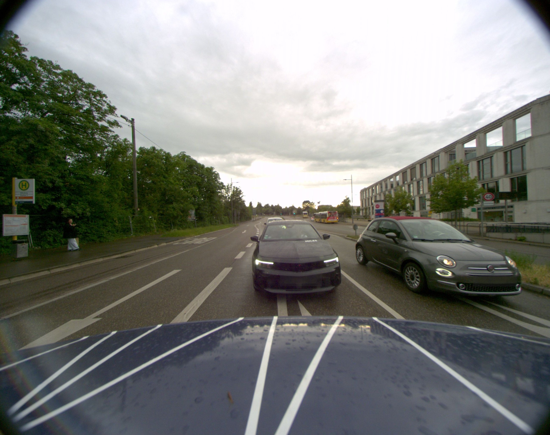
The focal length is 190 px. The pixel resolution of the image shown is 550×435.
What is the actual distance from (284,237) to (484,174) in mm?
42146

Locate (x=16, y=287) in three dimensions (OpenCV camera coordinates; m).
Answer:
(-7.65, 2.00, 5.69)

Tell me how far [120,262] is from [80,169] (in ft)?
29.8

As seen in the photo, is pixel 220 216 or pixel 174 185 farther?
pixel 220 216

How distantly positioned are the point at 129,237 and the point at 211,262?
45.3 ft

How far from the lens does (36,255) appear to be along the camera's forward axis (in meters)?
9.88

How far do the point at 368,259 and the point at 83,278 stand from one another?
8886mm

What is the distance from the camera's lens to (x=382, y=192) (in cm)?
7002

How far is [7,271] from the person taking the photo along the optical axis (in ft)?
22.0

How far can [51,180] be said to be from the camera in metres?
10.6

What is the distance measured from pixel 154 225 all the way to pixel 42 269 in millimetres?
14603

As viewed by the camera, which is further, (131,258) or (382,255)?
(131,258)

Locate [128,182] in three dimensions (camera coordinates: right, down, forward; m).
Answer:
(-15.43, -3.92, 20.18)

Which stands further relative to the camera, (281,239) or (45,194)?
(45,194)

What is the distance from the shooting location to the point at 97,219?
14.2 meters

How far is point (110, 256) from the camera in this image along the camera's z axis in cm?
921

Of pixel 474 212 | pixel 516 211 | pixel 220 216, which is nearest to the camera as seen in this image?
pixel 516 211

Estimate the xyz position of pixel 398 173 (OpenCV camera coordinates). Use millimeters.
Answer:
(36753, -13856, 57789)

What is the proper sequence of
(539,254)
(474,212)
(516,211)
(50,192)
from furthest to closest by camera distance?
(474,212) > (516,211) > (50,192) > (539,254)

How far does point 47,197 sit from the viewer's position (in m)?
9.91

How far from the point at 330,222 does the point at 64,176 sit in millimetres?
44407

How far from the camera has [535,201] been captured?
2392cm

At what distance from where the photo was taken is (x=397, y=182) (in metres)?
59.7
